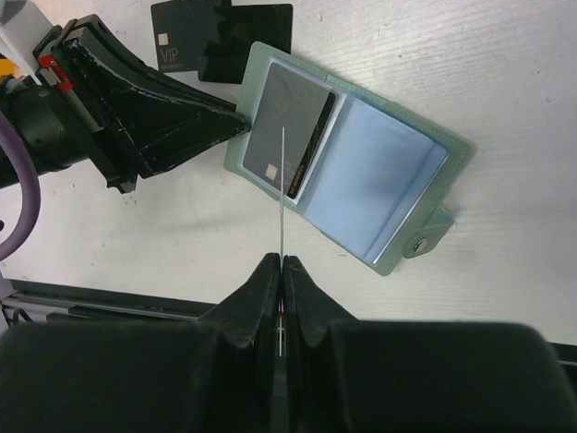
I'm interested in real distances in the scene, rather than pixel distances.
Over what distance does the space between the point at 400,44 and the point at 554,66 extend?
0.08 m

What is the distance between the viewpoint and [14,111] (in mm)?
220

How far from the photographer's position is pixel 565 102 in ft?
0.60

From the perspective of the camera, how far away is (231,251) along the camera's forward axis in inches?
13.29

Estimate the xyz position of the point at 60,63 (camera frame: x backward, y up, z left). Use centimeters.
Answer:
(-19.2, 8.2, 12.3)

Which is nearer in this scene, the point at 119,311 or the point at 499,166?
the point at 499,166

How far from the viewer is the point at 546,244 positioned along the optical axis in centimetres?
20.6

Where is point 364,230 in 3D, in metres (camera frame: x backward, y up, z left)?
(-0.251, -0.009, -0.052)

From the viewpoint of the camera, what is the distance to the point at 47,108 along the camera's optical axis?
0.22m

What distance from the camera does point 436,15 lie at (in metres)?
0.20

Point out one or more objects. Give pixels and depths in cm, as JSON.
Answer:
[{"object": "held card", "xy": [294, 118], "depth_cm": 24.8}]

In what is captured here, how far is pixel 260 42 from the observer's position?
242mm

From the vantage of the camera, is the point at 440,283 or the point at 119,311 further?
the point at 119,311

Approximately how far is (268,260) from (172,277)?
29.6 cm

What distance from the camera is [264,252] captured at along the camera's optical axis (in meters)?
0.32

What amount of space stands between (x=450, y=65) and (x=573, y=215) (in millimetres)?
106

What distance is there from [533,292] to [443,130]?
11.1 centimetres

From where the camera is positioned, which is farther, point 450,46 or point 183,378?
point 450,46
